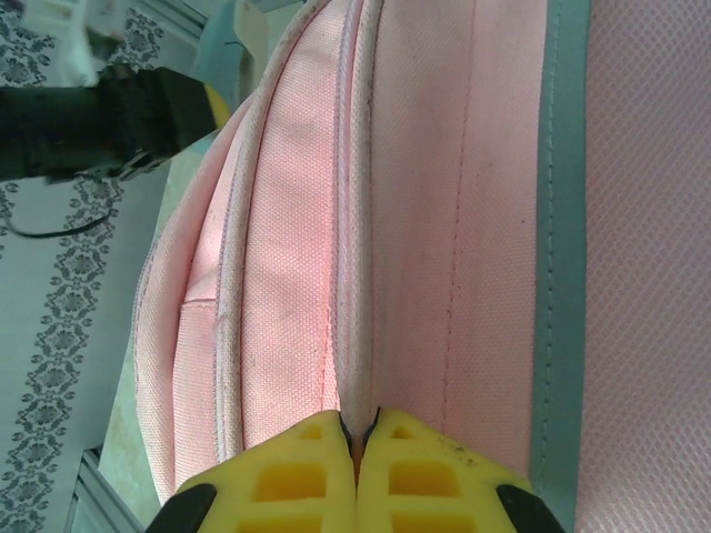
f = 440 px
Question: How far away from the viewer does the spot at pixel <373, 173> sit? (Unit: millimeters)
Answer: approximately 98 mm

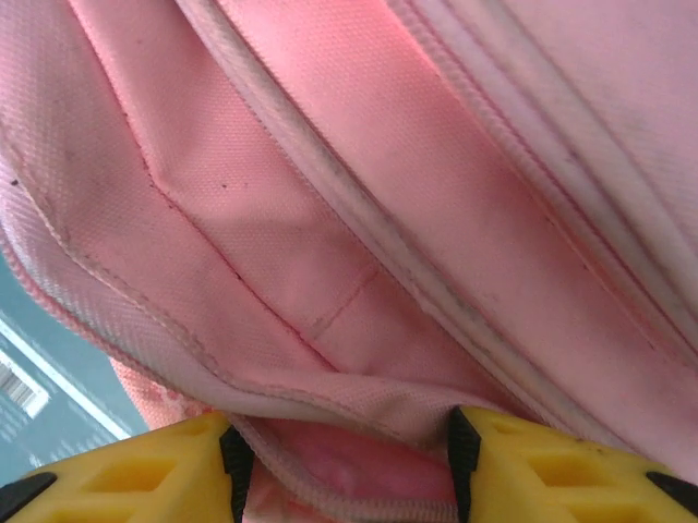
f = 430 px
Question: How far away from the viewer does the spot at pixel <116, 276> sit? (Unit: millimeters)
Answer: approximately 77 mm

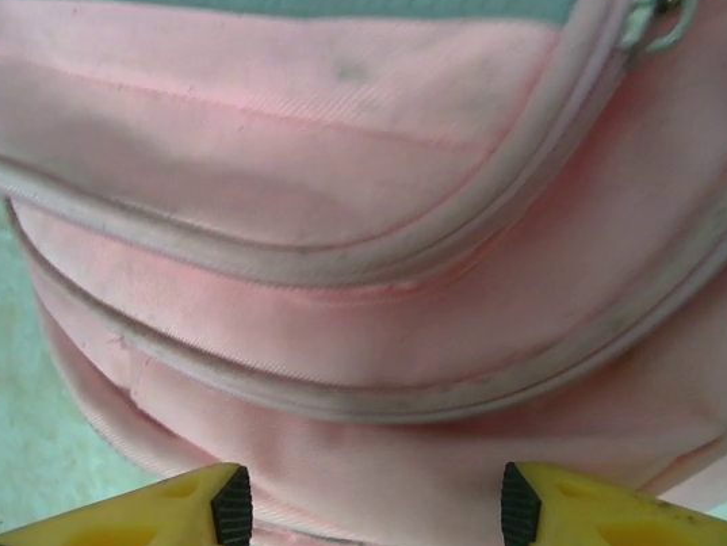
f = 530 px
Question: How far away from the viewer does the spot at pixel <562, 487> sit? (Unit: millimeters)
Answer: approximately 77 mm

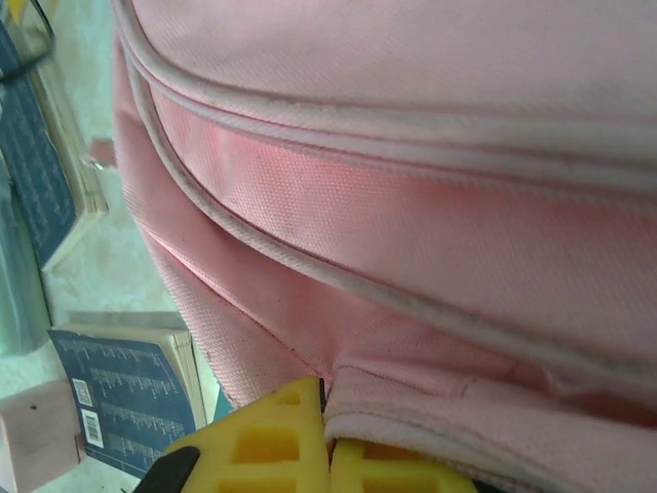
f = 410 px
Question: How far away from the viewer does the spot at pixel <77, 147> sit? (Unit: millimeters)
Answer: approximately 326 mm

